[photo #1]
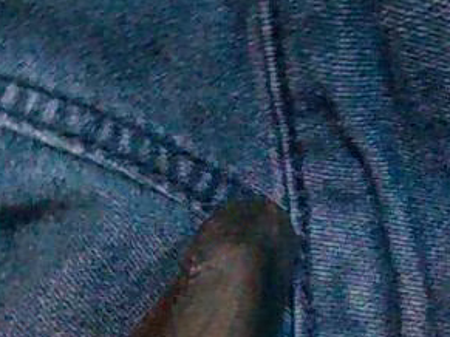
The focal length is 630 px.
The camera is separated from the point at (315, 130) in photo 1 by 10.4 cm.
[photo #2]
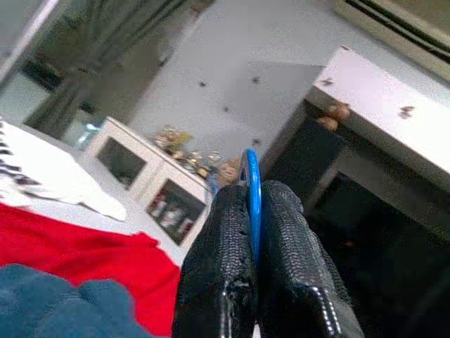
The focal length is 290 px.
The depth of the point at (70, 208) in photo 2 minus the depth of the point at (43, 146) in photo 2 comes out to -17.2 cm.
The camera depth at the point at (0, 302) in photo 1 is 11.2 cm.
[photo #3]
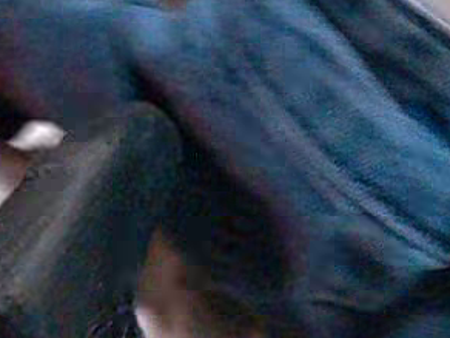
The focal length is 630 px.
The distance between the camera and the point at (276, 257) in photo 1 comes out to 9.4 cm.
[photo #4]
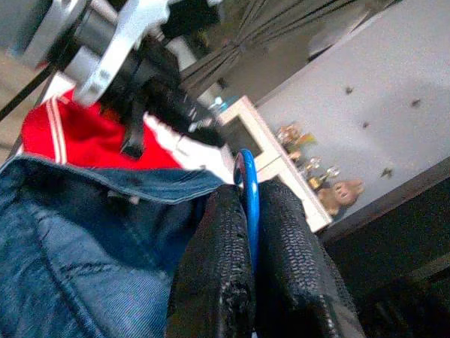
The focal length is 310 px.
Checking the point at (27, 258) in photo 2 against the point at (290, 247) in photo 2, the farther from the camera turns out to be the point at (27, 258) in photo 2.
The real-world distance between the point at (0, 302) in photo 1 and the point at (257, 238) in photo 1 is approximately 4.7 cm.
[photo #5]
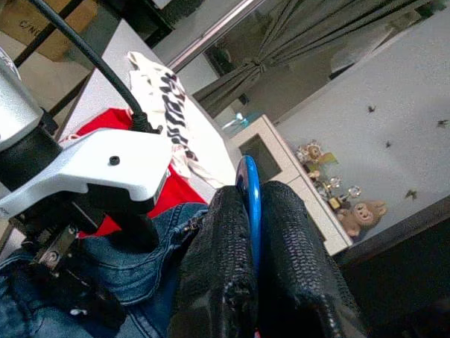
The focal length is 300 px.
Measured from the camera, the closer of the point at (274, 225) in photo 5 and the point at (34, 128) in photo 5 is the point at (274, 225) in photo 5.
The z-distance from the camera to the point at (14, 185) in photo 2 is 50.5 cm.
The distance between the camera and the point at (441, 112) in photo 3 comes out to 10.7 cm.
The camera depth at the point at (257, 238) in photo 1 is 9.5 cm.
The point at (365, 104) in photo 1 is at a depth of 10.0 cm.
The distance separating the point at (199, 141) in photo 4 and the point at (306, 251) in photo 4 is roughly 19.2 cm.
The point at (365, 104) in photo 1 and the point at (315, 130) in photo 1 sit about 0.9 cm from each other.
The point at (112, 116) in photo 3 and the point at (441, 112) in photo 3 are 5.6 cm apart.
